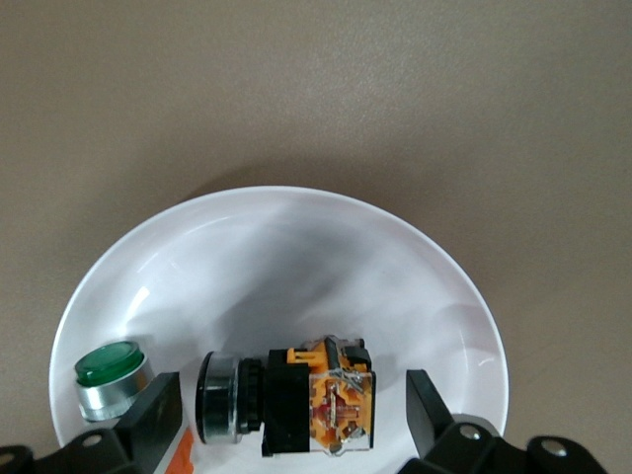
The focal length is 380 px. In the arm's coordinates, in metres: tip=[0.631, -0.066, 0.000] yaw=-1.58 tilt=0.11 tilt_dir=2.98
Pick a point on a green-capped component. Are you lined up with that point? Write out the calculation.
Green-capped component: at (113, 360)
Where the gripper would land: (293, 377)
Offset right in the image ≈ -0.070 m
Offset up in the image ≈ 0.015 m
Image right, in the arm's axes = (cos(yaw), sin(yaw)) = (cos(-1.58), sin(-1.58)) = (-0.009, -1.000)
Image up, in the arm's axes = (-sin(yaw), cos(yaw)) = (1.000, -0.009)
Move = offset right · image right + offset up · image up = -0.070 · (-0.009, -1.000) + 0.015 · (1.000, -0.009) = (0.016, 0.070) m
New position = tip + move = (0.631, -0.066) + (0.016, 0.070) = (0.647, 0.004) m
Length of the move = √(0.016² + 0.070²) = 0.072 m
Lined up (within 0.02 m)? 0.072 ≥ 0.02, so no
